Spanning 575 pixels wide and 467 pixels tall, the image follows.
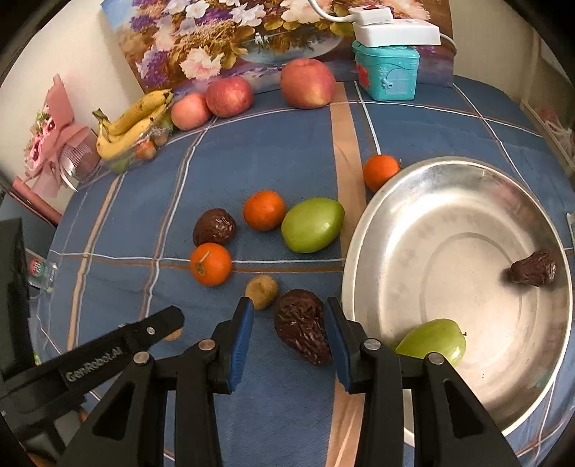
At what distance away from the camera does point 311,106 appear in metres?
0.247

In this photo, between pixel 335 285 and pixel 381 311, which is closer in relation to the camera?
pixel 381 311

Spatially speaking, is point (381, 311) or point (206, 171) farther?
point (206, 171)

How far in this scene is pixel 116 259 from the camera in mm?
243

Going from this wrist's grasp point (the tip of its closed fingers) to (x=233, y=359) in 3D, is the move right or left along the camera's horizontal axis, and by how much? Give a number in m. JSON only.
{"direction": "left", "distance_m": 0.021}

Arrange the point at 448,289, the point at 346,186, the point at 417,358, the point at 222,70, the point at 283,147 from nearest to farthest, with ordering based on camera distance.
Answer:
1. the point at 417,358
2. the point at 448,289
3. the point at 346,186
4. the point at 283,147
5. the point at 222,70

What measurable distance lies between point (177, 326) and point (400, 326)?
0.157 m

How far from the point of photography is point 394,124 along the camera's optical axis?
0.205 metres

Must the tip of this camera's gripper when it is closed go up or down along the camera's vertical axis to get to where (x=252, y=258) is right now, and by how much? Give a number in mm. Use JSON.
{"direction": "up", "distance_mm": 27}

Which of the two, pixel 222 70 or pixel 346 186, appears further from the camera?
pixel 222 70

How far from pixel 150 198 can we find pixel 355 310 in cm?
30.1

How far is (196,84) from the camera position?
302 millimetres

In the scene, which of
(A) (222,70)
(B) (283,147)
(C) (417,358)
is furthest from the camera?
(A) (222,70)

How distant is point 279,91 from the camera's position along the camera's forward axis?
12.13 inches

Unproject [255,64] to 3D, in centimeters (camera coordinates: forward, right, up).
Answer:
(27.2, -5.2, 30.3)

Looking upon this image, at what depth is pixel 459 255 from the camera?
0.141 meters

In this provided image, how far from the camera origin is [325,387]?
132mm

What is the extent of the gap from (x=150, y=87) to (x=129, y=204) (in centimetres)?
25.5

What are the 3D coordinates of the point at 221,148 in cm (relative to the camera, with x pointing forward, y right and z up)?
(26.2, -8.7, 12.9)

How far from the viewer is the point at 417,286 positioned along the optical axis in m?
0.143

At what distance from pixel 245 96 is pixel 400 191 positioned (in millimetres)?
268

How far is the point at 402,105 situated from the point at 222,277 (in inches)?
12.00

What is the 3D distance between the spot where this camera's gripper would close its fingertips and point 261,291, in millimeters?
31

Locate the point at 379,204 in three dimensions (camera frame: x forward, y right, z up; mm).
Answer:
(144, 65, 30)

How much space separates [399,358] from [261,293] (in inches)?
4.19

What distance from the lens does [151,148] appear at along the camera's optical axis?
1.009 feet

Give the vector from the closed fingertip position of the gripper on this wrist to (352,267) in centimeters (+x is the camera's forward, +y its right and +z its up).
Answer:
(0.3, 3.9, 2.4)
